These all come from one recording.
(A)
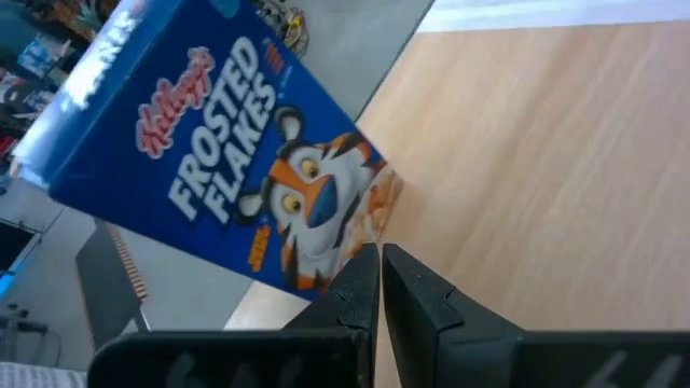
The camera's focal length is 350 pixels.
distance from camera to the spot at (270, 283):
12.9 cm
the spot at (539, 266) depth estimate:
12.4 cm
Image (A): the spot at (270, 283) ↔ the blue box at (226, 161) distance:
4.8 cm
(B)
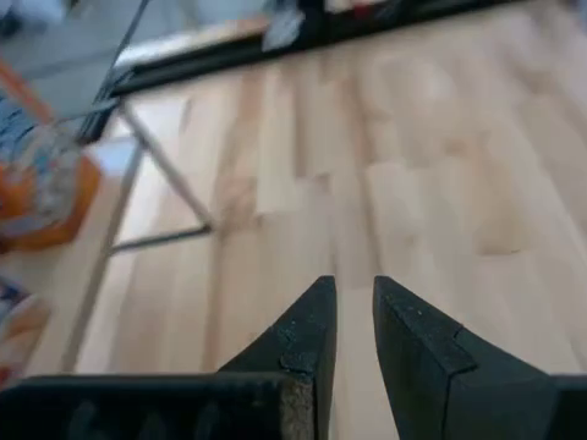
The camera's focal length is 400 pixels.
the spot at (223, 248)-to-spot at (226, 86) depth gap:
20.2 cm
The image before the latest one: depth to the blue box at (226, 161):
10.8 cm
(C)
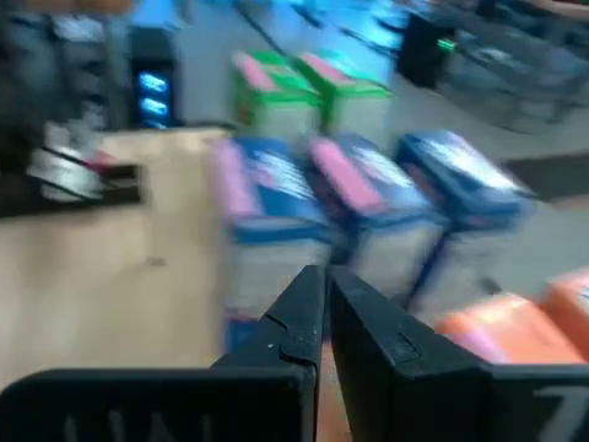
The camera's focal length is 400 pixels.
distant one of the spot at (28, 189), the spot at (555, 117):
the spot at (555, 117)
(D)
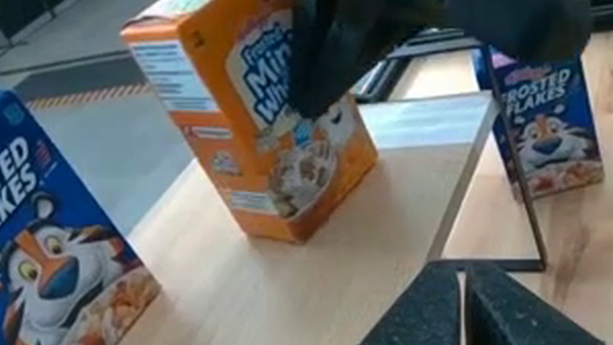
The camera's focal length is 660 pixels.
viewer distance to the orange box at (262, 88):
29.7 cm
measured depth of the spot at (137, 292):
33.3 cm
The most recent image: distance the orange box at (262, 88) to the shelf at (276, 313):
9.9 cm
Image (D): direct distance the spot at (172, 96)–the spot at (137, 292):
10.1 cm
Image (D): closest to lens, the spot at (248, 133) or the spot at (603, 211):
the spot at (248, 133)
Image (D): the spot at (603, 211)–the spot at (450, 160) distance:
19.5 cm
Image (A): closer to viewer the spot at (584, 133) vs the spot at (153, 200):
the spot at (153, 200)
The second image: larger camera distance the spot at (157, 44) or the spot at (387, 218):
the spot at (157, 44)
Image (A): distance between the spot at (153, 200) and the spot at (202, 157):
1.8 cm
